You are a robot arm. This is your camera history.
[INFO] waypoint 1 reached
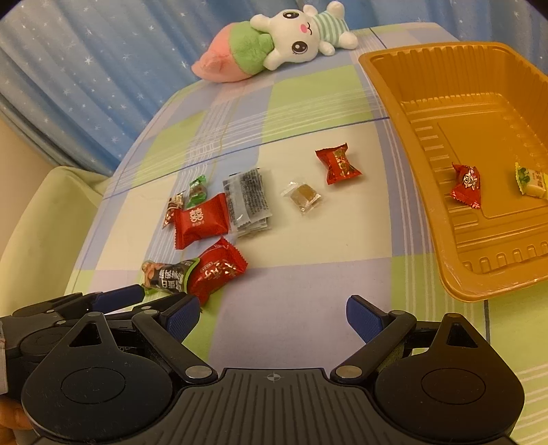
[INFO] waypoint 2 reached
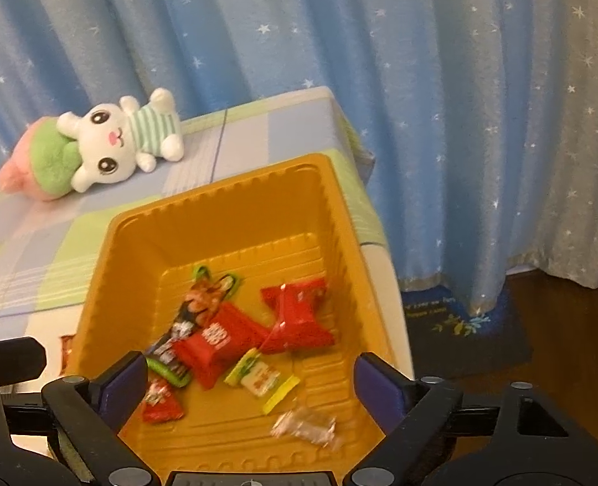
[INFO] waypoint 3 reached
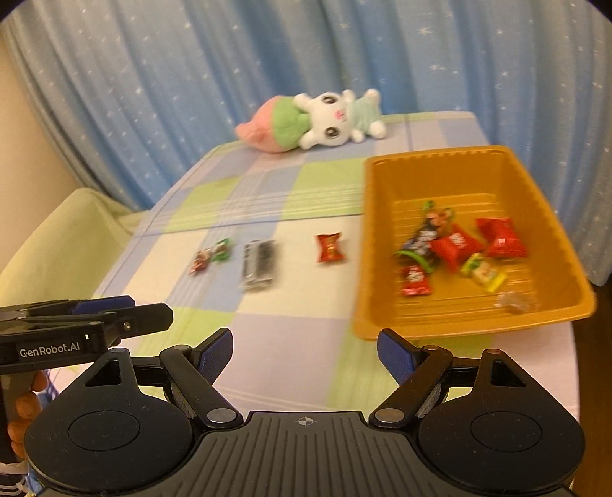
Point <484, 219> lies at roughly 29.5 centimetres from the camera.
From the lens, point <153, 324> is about 17.2 centimetres away.
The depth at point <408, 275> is 28.9 centimetres.
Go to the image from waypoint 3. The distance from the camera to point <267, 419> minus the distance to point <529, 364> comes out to -13.6 centimetres.
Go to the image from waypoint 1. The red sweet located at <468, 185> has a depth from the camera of 15.8 centimetres.
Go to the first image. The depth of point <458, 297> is 9.4 centimetres.
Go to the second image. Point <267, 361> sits 29.8 centimetres from the camera.
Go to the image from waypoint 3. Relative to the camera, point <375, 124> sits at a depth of 54.7 centimetres.
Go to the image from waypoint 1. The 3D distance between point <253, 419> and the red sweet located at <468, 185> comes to 21.2 centimetres.
